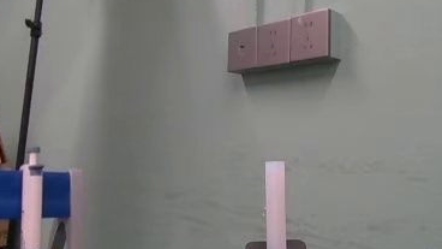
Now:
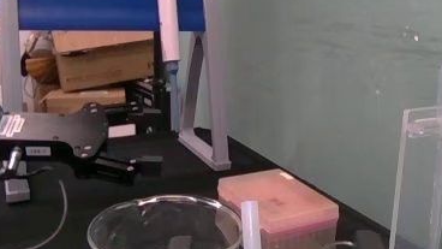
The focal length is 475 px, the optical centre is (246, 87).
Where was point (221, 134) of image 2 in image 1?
out of view
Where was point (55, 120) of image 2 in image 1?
out of view
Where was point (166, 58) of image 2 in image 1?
out of view
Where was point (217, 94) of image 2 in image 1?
out of view
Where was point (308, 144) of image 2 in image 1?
out of view
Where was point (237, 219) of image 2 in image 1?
out of view
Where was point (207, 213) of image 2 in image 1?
out of view
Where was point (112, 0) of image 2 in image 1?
out of view
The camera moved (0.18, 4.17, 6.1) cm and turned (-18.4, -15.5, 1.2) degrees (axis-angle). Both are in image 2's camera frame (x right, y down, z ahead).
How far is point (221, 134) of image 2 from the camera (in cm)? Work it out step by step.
Match in image 1: out of view, so can't triangulate
Depth by eye: about 72.4 cm
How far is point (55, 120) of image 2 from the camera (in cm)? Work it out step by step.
Match in image 1: out of view, so can't triangulate
Depth by eye: about 44.1 cm
